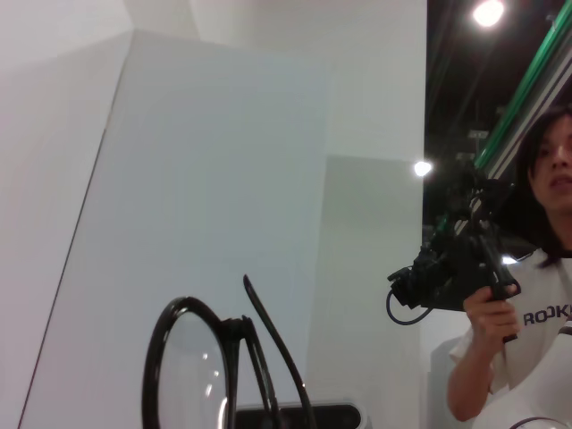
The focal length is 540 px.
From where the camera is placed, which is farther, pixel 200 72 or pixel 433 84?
pixel 433 84

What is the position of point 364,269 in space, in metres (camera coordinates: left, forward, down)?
(-0.275, 1.780, 0.172)

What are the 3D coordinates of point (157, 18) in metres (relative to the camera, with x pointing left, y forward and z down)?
(0.264, 1.185, -0.430)

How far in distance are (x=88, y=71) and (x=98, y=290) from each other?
0.346 m

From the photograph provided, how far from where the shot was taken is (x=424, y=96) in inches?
79.71

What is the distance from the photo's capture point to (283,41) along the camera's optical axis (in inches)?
83.91

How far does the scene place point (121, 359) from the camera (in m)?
0.777

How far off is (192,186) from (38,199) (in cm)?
24.0

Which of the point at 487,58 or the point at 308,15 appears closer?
the point at 308,15

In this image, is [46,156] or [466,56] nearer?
[46,156]

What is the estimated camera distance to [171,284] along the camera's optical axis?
829mm

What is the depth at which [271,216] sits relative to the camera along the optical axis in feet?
2.917

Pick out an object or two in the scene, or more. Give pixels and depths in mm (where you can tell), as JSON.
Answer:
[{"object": "case", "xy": [331, 416]}, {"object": "black glasses", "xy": [192, 371]}, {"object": "person", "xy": [528, 312], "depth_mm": 1107}]

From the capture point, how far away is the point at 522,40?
3.321m

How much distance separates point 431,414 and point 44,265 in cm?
240.7

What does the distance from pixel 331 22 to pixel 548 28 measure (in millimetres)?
1732

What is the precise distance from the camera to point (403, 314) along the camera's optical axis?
171.7 cm

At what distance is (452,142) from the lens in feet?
14.221
